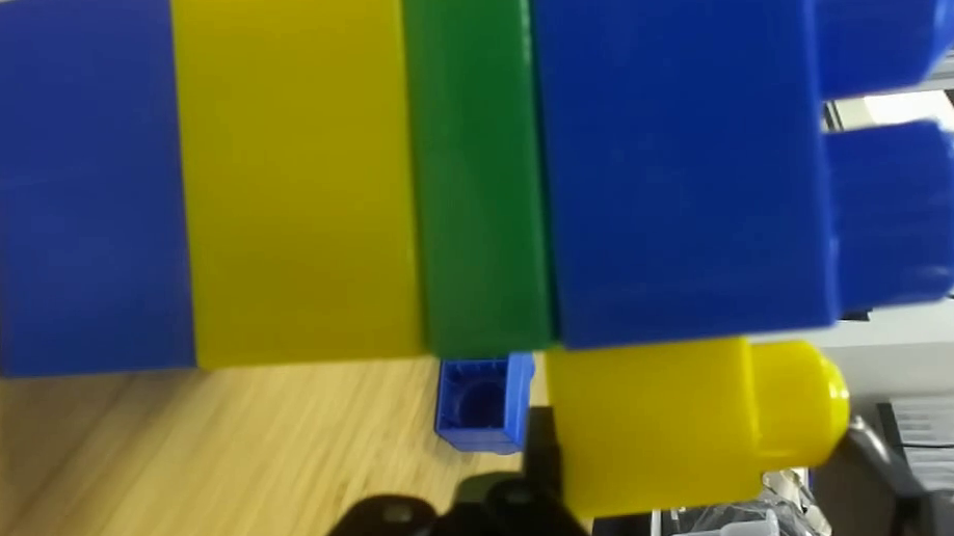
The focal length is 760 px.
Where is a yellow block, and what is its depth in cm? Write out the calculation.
Pixel: (651, 429)
Opposite edges: (559, 435), (848, 415)
Size in the image = √((848 − 559)² + (435 − 415)²) = 290 px
Physical size ≈ 5.6 cm
Depth = focal length × physical size ÷ size in the image = 760 × 5.6 ÷ 290 = 14.7 cm
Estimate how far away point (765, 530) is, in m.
0.926
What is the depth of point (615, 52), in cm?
10.6
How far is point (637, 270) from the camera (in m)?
0.111
